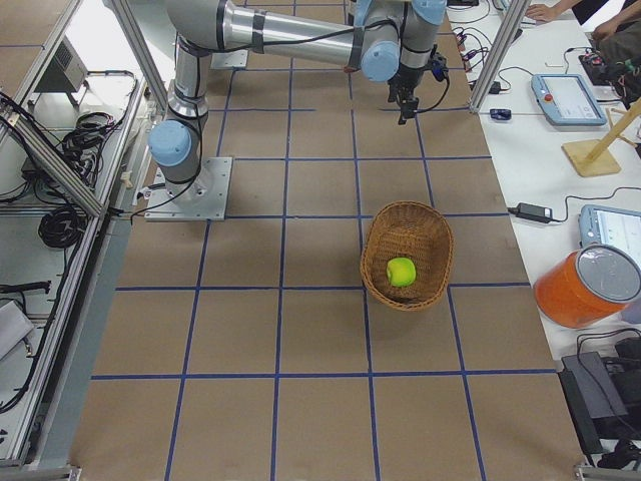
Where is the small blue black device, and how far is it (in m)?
(495, 113), 1.496 m
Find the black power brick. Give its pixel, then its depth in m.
(528, 211), 1.252 m
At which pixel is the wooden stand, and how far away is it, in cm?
(597, 156), 136.3 cm
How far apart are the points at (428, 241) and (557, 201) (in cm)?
56.0
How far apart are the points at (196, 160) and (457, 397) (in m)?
0.967
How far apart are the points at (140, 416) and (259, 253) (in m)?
0.516
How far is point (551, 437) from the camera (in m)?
0.871
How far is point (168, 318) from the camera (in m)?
1.024
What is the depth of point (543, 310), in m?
1.075
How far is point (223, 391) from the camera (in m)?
0.931
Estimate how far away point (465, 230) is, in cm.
115.2
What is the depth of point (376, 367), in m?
0.953
